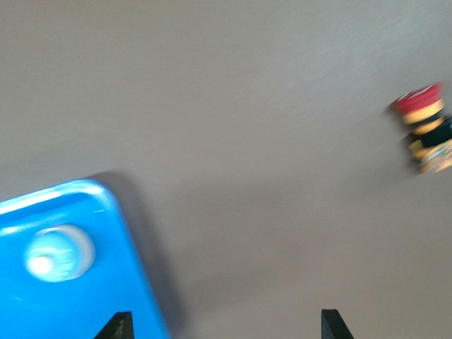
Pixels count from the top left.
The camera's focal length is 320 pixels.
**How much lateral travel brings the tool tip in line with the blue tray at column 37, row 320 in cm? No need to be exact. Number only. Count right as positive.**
-25

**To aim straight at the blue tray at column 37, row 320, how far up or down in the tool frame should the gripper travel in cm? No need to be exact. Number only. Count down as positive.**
12

